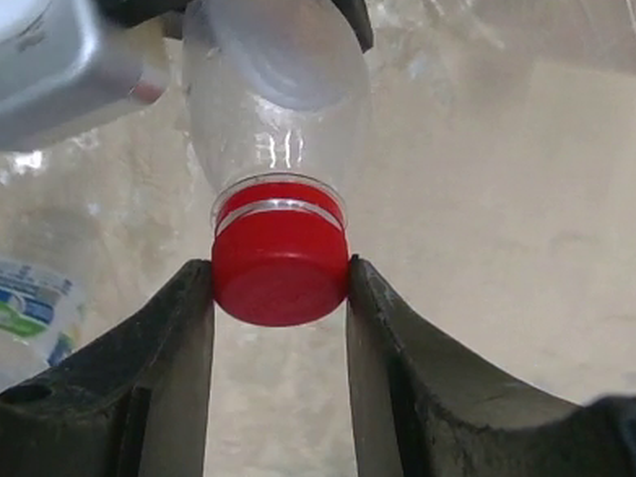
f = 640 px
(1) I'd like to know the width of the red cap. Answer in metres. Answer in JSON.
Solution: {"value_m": 0.029}
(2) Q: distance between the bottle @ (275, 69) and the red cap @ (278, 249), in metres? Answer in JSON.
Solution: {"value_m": 0.051}
